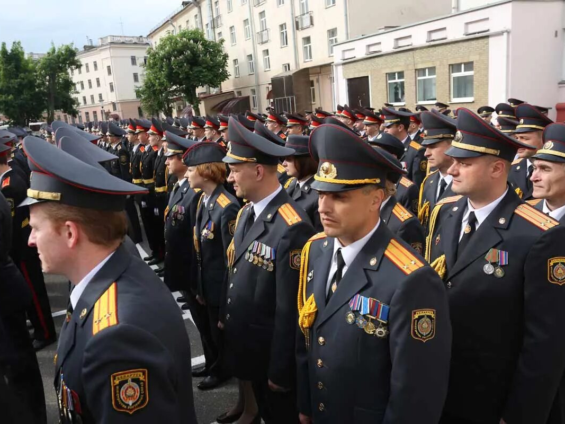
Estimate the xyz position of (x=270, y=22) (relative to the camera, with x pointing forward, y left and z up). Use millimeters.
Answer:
(31741, 854, 13247)

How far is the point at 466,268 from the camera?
2510mm

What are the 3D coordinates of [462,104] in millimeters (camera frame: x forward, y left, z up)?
(17281, -6818, 4082)

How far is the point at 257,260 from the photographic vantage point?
3.05 metres

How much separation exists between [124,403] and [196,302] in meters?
3.14

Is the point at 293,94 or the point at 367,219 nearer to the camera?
the point at 367,219

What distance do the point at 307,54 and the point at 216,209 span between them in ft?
88.4

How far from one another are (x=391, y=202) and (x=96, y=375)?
2.74 m

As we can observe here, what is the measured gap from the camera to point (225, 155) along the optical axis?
3.92m

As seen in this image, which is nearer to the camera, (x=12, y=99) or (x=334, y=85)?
(x=334, y=85)

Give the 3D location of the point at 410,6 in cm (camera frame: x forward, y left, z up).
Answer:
(2541, -715, 1145)

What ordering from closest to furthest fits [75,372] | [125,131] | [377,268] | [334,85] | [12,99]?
[75,372]
[377,268]
[125,131]
[334,85]
[12,99]

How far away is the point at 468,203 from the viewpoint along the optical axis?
2.74 metres

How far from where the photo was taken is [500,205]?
2.54 m

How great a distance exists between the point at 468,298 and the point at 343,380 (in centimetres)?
87

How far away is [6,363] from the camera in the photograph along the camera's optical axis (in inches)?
130

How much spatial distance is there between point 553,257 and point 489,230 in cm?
33

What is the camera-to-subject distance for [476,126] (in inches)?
103

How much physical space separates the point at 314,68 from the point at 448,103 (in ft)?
36.2

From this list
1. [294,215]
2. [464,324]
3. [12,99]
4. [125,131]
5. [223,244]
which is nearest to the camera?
[464,324]

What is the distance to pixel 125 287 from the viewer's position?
65.9 inches

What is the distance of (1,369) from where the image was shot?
1424 mm

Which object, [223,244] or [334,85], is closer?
[223,244]
